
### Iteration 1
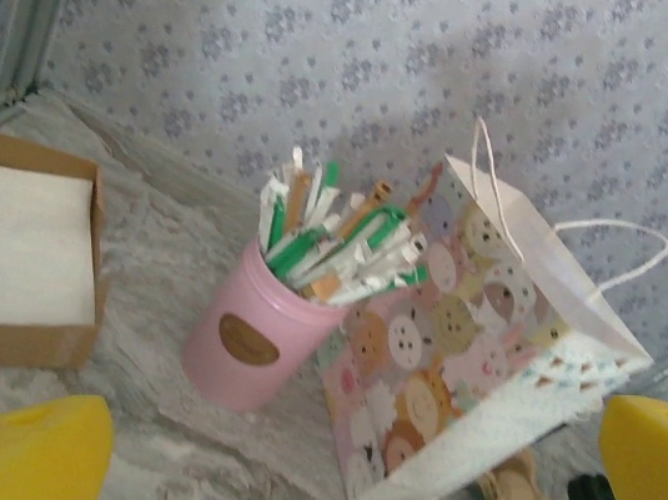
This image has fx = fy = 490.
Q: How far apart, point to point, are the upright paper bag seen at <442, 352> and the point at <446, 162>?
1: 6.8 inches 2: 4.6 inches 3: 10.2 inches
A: 1
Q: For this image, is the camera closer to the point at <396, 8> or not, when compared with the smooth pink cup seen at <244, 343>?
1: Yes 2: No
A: 2
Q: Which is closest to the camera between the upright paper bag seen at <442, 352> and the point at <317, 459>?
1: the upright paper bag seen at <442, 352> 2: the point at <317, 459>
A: 1

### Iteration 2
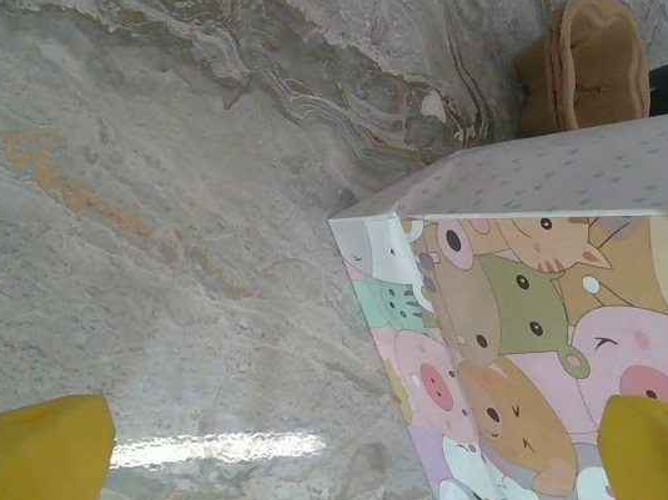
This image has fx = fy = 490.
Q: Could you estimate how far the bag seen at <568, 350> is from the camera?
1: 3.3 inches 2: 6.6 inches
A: 2
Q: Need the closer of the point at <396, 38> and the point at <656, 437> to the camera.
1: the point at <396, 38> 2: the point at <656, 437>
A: 2
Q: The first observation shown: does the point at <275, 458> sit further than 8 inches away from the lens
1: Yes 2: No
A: 1
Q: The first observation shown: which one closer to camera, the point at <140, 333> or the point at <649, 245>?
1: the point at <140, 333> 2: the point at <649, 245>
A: 1
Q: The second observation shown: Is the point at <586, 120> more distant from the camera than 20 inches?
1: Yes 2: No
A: 2
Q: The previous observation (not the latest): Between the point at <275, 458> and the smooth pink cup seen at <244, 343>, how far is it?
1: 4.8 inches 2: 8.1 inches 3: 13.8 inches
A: 1
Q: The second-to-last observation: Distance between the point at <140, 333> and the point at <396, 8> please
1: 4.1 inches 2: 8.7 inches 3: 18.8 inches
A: 3
